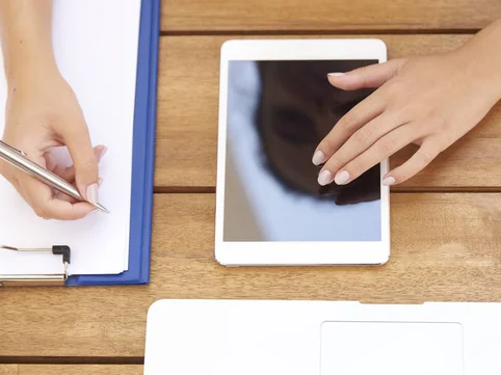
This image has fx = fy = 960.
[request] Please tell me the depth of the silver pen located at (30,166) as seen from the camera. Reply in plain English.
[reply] It's roughly 780 mm from the lens.
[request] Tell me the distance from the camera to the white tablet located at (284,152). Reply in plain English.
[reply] Estimated at 827 mm.
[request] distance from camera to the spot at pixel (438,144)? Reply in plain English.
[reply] It's 811 mm away.
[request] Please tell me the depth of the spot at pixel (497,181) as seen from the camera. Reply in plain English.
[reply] I'd say 825 mm.
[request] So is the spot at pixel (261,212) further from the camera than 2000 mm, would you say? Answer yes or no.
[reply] no
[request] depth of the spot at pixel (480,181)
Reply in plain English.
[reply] Somewhere near 826 mm.
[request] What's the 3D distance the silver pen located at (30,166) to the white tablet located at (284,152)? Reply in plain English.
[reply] Somewhere around 214 mm.
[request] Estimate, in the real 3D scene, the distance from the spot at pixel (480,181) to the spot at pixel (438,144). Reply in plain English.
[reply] I get 52 mm.
